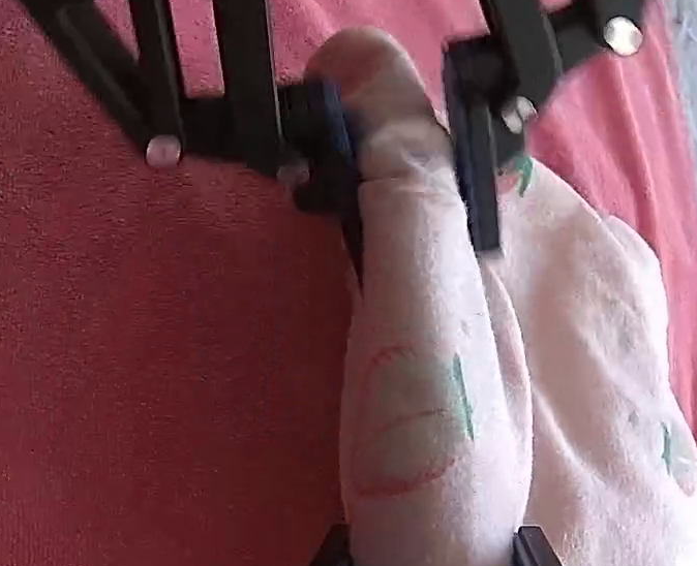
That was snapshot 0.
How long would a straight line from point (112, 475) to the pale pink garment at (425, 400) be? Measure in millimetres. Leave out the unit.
101
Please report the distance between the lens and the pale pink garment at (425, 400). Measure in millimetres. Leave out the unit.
122
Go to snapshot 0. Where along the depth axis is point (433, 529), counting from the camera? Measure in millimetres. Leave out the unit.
113
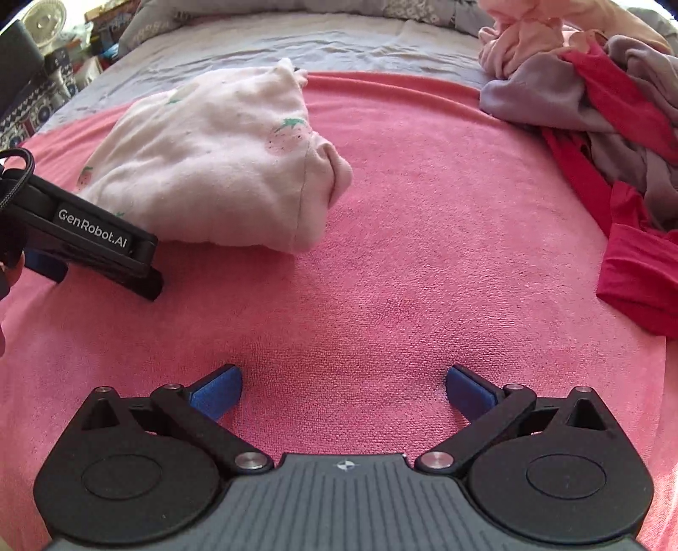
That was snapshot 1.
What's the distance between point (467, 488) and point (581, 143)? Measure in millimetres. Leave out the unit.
389
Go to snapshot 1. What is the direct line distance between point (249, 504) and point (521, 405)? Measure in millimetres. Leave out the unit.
74
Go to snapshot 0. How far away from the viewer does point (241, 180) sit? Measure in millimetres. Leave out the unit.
233
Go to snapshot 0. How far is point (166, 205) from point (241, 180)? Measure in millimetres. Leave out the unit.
27
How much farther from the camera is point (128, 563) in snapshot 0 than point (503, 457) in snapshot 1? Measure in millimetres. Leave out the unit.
128
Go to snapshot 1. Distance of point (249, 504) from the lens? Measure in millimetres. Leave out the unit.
43
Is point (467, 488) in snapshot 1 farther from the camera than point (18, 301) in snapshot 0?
nope
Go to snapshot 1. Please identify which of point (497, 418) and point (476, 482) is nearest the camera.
point (476, 482)
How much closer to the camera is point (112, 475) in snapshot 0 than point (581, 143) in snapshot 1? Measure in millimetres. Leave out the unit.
77
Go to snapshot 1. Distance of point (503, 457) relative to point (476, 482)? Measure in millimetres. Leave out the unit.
10
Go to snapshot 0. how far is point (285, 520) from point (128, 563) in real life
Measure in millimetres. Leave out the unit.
48
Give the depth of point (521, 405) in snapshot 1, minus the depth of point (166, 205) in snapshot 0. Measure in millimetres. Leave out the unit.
-140
